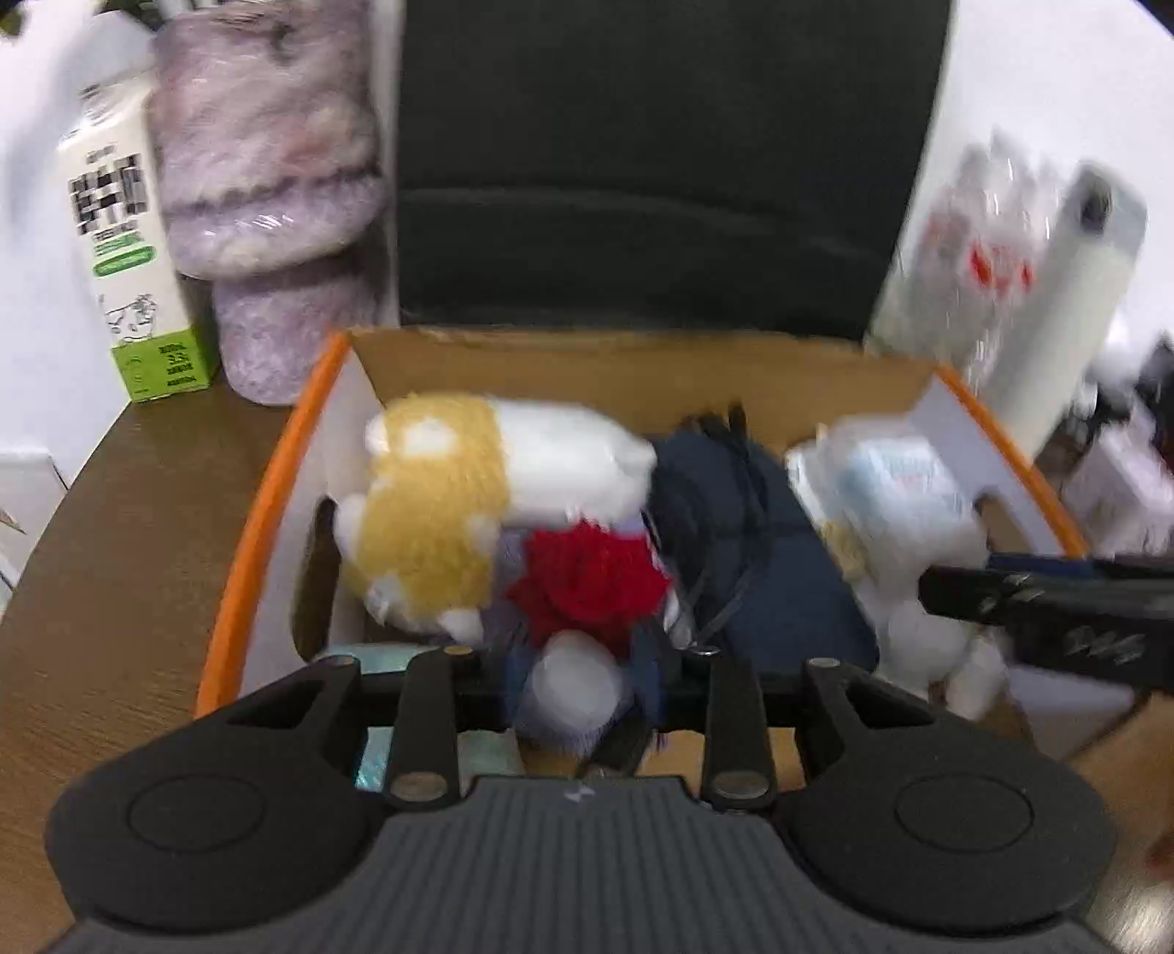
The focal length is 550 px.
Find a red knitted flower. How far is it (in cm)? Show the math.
Position in the image: (588, 580)
Endpoints: (517, 578), (667, 597)
Apparent span = √((667 - 517)² + (597 - 578)²) = 151 px
Physical span ≈ 5.4 cm
Depth = focal length × physical span / apparent span = 550 × 5.4 / 151 = 19.7 cm
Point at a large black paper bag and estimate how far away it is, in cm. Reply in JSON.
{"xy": [661, 162], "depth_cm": 21.2}
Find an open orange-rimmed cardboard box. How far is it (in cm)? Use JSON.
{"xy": [243, 580], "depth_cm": 12.9}
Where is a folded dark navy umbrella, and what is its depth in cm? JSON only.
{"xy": [742, 544], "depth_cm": 20.6}
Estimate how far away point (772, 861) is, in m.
0.045
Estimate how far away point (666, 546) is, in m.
0.219
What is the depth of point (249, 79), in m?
0.153
